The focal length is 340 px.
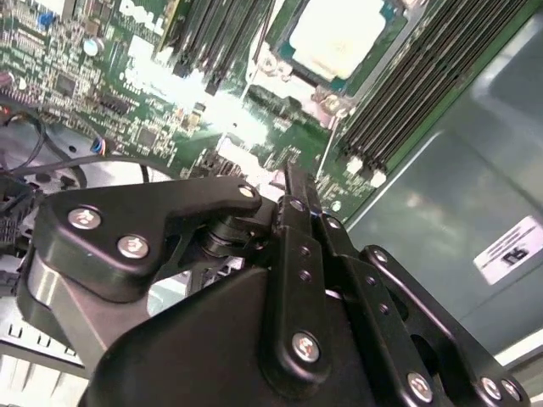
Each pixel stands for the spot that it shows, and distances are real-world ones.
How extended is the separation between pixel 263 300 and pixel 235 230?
3.5 centimetres

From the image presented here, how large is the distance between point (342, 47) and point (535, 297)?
155 millimetres

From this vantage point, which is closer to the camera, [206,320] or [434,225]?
[206,320]

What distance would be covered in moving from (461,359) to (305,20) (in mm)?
178

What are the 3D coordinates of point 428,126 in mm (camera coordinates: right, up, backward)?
(108, 51, -228)

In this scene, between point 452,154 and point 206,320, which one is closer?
point 206,320

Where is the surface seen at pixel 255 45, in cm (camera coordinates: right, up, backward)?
(-0.9, 9.4, -20.2)

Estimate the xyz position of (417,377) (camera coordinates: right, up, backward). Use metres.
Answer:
(0.030, -0.036, -0.068)

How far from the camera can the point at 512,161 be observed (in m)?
0.163

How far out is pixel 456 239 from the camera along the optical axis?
171 mm

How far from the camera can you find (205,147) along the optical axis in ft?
0.792

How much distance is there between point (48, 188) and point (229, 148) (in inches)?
6.00

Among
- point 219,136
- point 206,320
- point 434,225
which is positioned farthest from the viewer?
point 219,136

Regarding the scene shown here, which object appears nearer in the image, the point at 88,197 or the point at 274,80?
the point at 88,197

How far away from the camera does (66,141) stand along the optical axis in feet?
0.833

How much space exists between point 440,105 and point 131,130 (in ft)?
0.693

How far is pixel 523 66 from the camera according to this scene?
18.8cm

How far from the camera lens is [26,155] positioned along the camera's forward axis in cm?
25.2

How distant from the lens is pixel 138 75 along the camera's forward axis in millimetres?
214

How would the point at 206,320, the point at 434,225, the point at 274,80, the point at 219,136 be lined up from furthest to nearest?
the point at 219,136, the point at 274,80, the point at 434,225, the point at 206,320

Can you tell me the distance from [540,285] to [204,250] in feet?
0.411

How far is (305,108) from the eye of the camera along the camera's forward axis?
0.223 meters

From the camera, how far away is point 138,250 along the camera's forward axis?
0.069 metres
